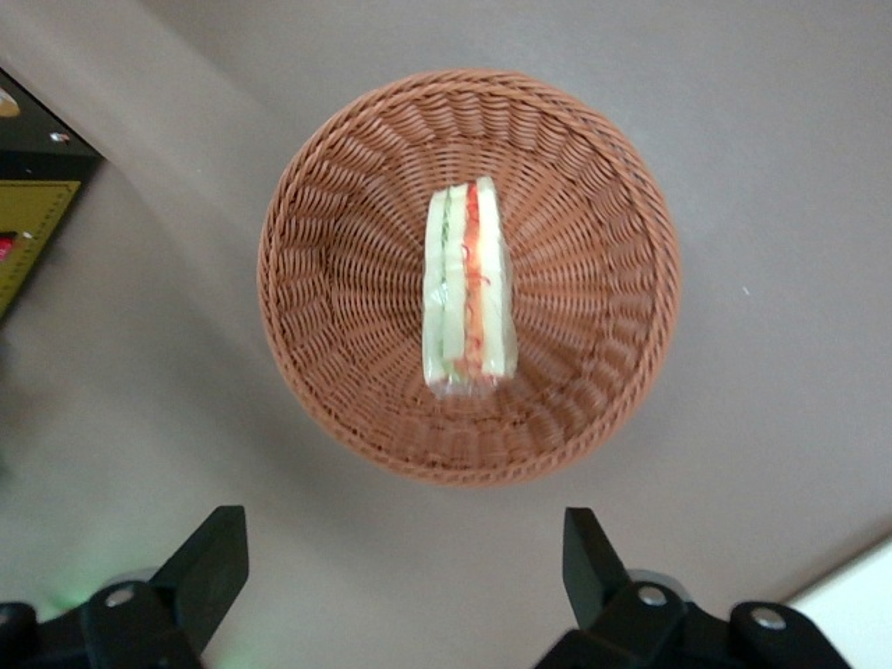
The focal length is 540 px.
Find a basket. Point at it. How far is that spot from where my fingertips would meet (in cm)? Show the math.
Where the fingertips would meet: at (409, 515), depth ≈ 16.3 cm
Basket: at (319, 377), depth ≈ 41.9 cm
Ahead = object depth − fingertip depth = 41.9 − 16.3 = 25.6 cm
Right of the fingertips ≈ -8.8 cm
Down from the fingertips ≈ -2.5 cm
Straight-line distance = √(ahead² + right² + down²) = √(25.6² + (-8.8)² + (-2.5)²) = 27.2 cm
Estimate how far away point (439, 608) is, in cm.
51.6
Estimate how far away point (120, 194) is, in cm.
44.0
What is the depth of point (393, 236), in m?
0.41
